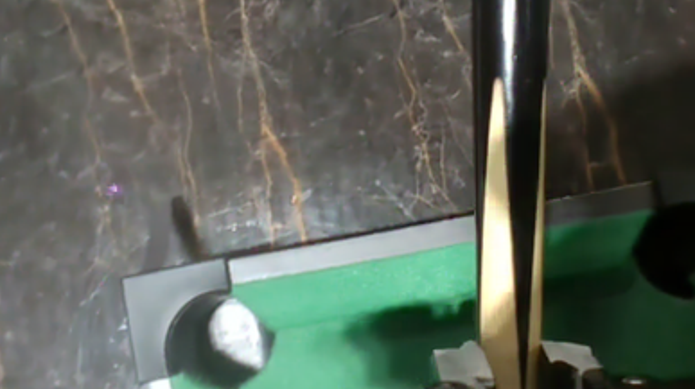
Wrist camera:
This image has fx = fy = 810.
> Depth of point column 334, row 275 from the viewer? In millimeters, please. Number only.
291
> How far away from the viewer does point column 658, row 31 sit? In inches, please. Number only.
15
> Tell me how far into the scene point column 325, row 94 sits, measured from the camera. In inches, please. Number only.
15
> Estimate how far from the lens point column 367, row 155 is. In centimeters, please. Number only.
37
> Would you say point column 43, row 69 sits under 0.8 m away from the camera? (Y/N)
Y
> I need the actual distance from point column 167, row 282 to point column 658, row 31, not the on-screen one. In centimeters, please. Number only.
25
